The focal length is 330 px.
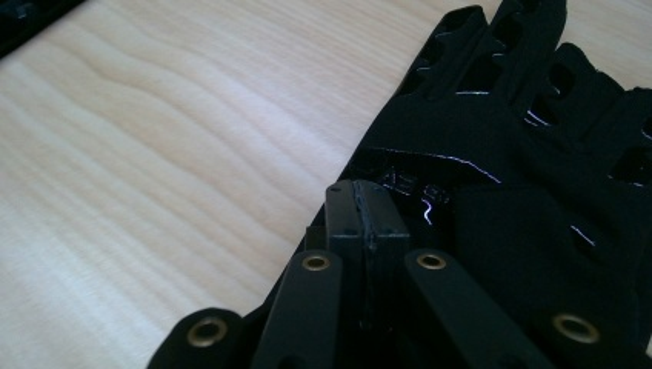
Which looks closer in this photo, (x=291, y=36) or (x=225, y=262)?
(x=225, y=262)

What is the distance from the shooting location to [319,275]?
66mm

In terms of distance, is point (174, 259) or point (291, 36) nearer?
point (174, 259)

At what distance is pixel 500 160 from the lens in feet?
0.348

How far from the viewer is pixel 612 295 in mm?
88

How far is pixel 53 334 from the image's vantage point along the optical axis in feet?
0.346

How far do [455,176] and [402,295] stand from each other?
4.7 cm

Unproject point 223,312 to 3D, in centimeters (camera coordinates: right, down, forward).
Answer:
(-1.8, 2.3, 6.0)

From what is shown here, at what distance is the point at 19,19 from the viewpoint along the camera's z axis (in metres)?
0.146

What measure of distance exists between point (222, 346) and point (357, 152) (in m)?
0.072

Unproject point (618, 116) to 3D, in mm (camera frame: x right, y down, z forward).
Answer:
(103, -24, 116)

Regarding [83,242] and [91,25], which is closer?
[83,242]

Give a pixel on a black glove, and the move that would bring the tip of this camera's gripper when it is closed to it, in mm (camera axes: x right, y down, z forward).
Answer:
(540, 154), offset (61, -18, -4)

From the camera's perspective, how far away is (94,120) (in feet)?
0.440

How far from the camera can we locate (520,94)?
0.404ft

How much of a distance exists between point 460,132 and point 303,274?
7.5 centimetres

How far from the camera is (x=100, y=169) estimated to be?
126 mm
